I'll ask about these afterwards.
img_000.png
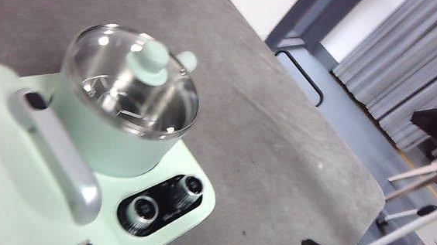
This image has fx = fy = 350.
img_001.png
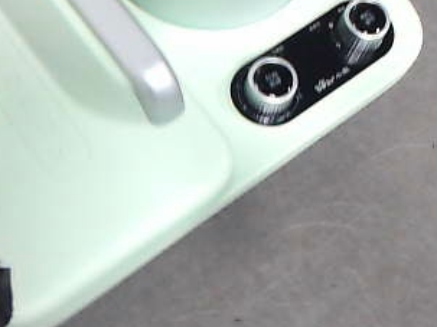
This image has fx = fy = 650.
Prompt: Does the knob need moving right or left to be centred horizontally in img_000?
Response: right

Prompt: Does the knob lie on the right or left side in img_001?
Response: right

